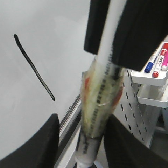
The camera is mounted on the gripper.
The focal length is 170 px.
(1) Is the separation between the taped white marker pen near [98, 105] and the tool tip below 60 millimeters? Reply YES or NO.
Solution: YES
